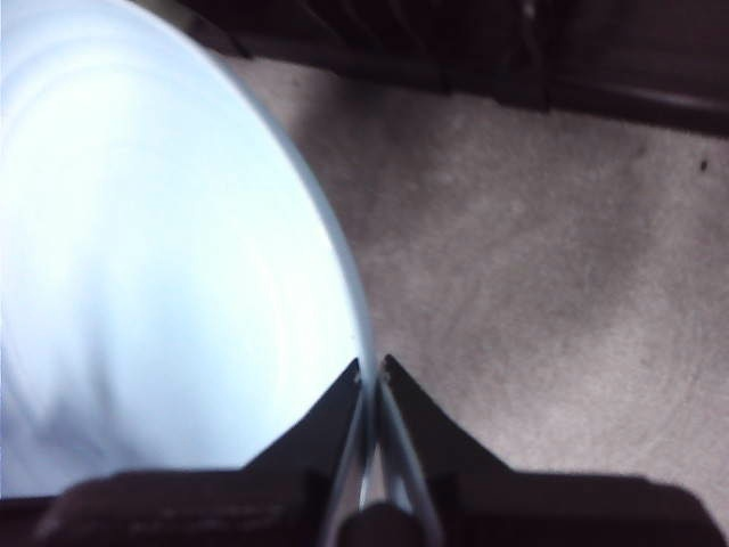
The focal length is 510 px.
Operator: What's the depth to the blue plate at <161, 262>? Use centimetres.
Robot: 17.8 cm
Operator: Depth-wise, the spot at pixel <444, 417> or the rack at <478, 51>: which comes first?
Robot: the spot at pixel <444, 417>
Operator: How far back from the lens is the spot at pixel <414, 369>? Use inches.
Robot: 10.6 in
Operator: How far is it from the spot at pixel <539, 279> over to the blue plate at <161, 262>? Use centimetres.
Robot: 16.3 cm
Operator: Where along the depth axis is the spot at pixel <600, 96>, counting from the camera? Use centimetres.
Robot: 21.6 cm
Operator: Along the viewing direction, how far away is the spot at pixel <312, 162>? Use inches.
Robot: 11.9 in
